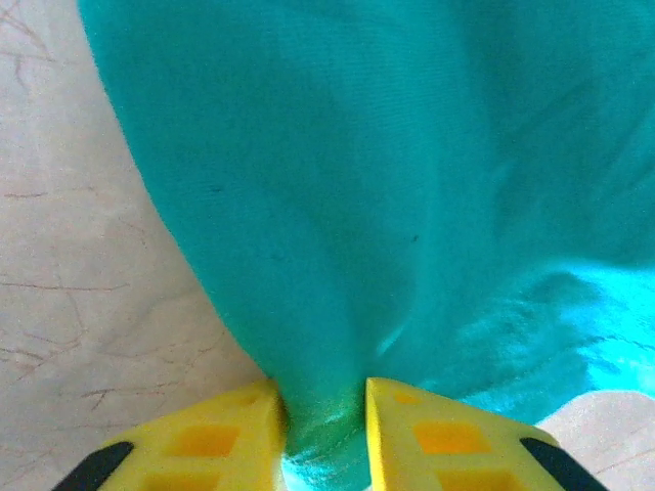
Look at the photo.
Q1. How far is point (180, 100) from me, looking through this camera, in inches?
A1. The camera is 2.5 in from point (180, 100).

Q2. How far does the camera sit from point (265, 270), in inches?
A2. Somewhere near 2.9 in.

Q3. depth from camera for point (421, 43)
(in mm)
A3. It's roughly 72 mm from the lens.

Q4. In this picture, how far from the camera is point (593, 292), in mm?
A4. 99 mm from the camera.

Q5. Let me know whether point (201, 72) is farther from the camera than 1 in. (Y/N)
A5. Y

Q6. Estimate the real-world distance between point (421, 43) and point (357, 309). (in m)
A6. Roughly 0.052 m.

